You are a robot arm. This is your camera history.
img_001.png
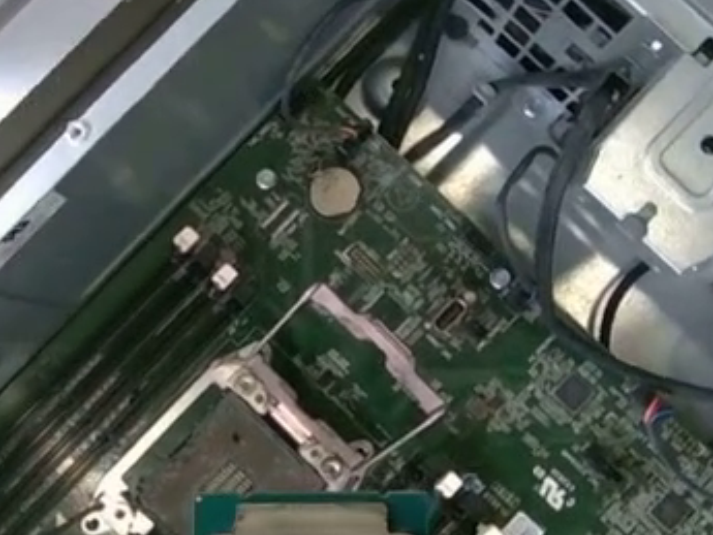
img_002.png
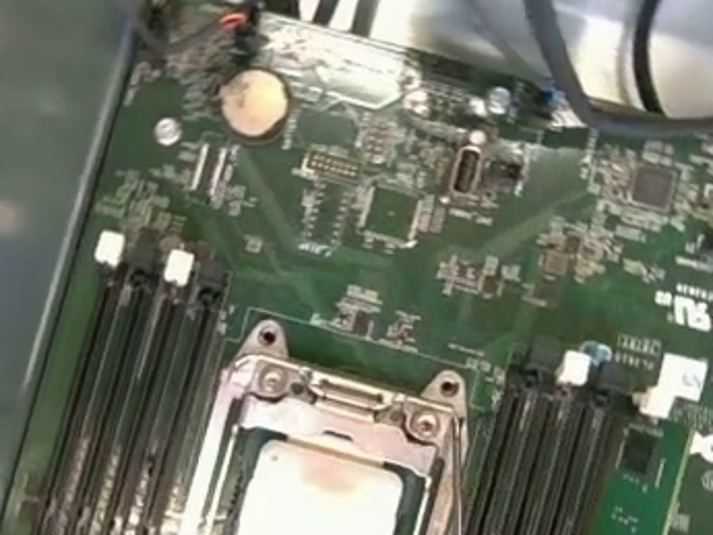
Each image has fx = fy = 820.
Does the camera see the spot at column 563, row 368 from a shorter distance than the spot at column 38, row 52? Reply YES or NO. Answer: NO.
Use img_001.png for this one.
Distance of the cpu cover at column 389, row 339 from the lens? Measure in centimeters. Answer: 32.6 cm.
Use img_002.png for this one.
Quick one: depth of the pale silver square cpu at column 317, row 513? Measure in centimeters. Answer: 23.4 cm.
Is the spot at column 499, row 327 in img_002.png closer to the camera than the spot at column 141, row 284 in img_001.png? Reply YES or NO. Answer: YES.
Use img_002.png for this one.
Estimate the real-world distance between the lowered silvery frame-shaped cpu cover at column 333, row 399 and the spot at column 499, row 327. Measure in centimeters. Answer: 5.4 cm.
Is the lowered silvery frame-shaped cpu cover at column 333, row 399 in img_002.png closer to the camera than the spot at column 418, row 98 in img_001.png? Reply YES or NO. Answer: YES.
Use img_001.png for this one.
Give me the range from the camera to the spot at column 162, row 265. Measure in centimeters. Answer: 31.9 cm.
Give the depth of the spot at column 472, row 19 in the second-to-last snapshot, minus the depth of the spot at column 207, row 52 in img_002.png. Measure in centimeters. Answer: 9.7 cm.
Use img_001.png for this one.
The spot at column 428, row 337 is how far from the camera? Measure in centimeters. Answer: 32.9 cm.
